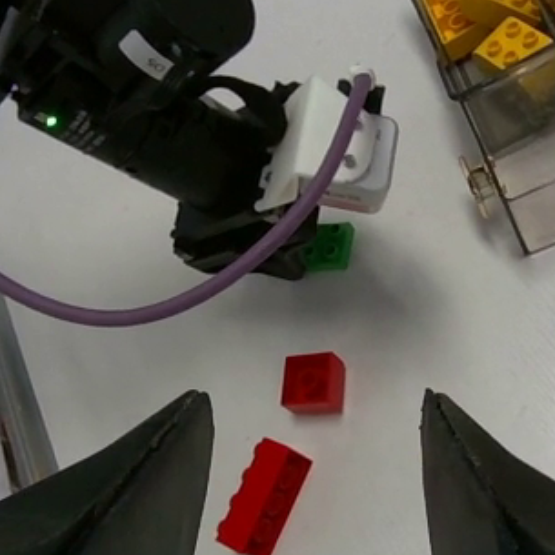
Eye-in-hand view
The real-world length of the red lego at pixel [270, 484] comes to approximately 6.1 centimetres.
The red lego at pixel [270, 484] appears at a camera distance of 39.8 centimetres.
